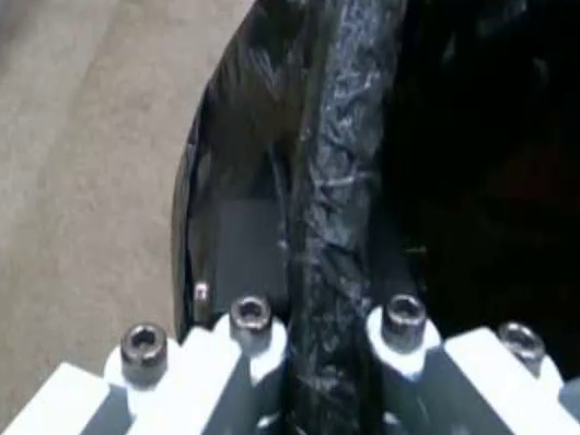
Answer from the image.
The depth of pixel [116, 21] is 78.8cm.
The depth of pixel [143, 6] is 82.7cm.
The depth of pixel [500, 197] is 22.4cm.
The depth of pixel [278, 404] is 9.0cm.
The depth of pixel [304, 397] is 8.8cm.
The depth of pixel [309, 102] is 10.2cm.
